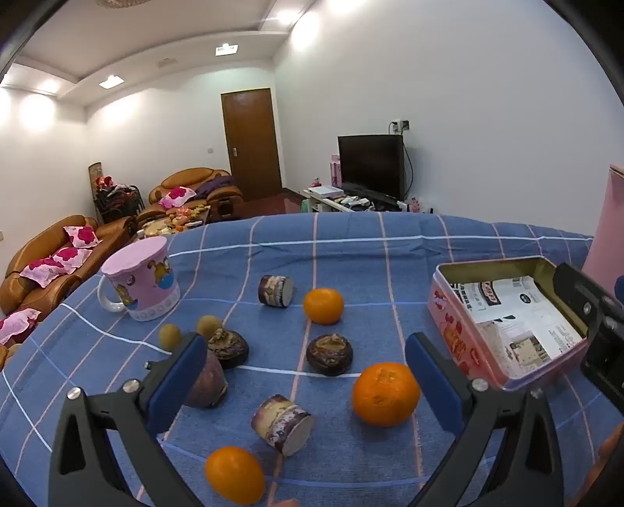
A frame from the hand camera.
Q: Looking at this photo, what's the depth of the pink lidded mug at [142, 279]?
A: about 0.24 metres
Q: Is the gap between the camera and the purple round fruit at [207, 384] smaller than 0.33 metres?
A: yes
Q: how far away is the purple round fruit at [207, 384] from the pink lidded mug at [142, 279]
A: about 0.17 metres
